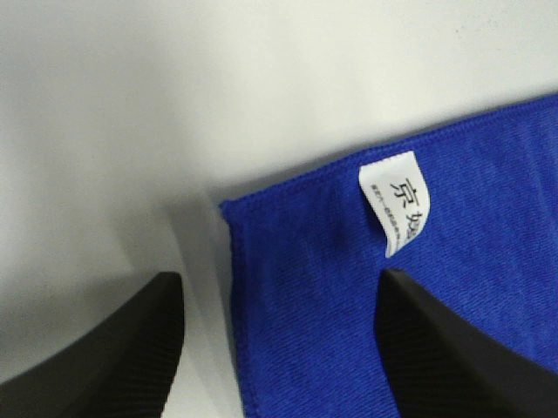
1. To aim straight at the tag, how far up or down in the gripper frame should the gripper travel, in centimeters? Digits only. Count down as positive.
-1.9
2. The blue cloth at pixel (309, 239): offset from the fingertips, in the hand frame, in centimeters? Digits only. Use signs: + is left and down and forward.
[-1.1, -0.7, 2.6]
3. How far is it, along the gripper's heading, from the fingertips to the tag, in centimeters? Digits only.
4.0
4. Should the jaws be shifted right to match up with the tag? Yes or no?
Yes
